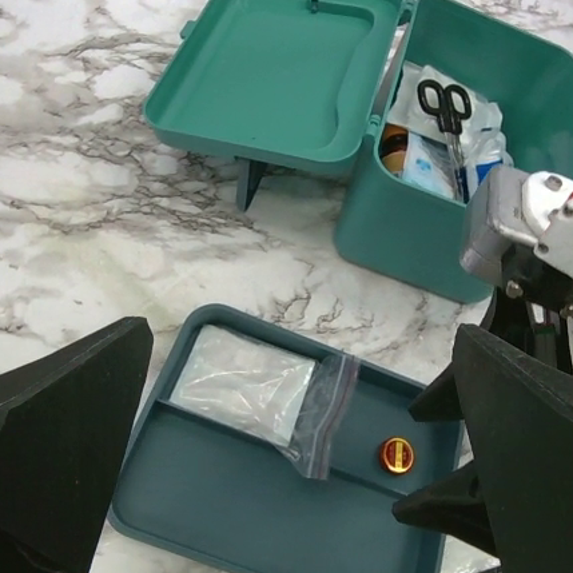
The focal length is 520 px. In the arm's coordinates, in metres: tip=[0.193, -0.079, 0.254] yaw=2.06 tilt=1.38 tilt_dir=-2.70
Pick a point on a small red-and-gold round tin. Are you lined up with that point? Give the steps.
Small red-and-gold round tin: at (397, 454)
Spot straight below the gripper: (224, 462)
Error right in the image ≈ 0.123 m
Error up in the image ≈ 0.008 m
Image right, in the arm's axes = (cos(yaw), sin(yaw)) = (cos(2.06), sin(2.06)) = (-0.470, 0.883)
Image up, in the arm's axes = (-sin(yaw), cos(yaw)) = (-0.883, -0.470)
Move = error right * image right + error up * image up = 0.123 * (-0.470, 0.883) + 0.008 * (-0.883, -0.470) = (-0.065, 0.105) m
Target = tip + move = (0.193, -0.079) + (-0.065, 0.105) = (0.128, 0.026) m
Distance to move = sqrt((-0.065)^2 + 0.105^2) = 0.123 m
Lined up (within 0.02 m)? 0.123 >= 0.02, so no
